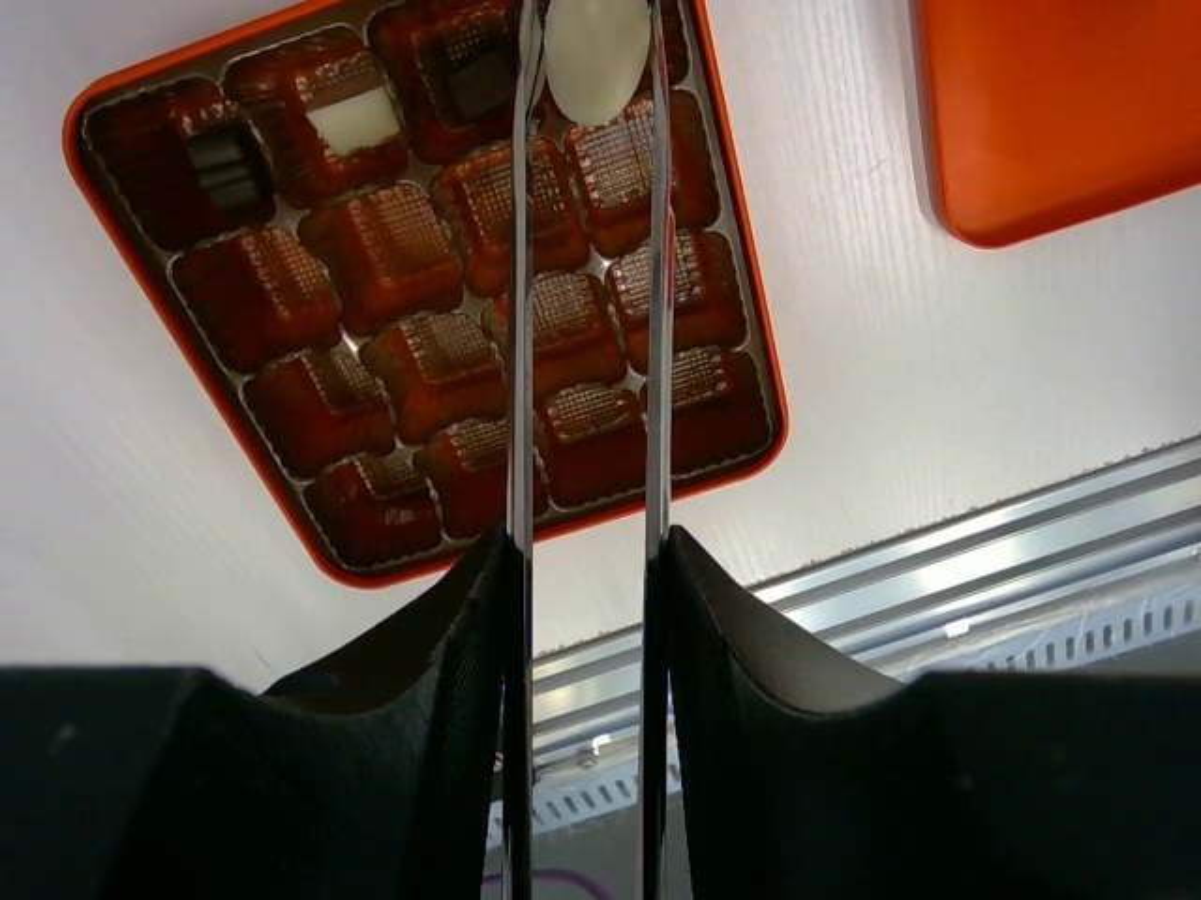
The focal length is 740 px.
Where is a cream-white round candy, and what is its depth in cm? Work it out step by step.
Position in the image: (597, 38)
Opposite edges: (547, 62), (644, 62)
Size in pixels = 644 - 547 = 97 px
Actual size ≈ 2.5 cm
Distance = focal length × actual size / size in pixels = 740 × 2.5 / 97 = 19.1 cm
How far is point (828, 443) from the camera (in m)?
0.334
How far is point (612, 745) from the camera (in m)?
0.415
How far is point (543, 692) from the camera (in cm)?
39.2
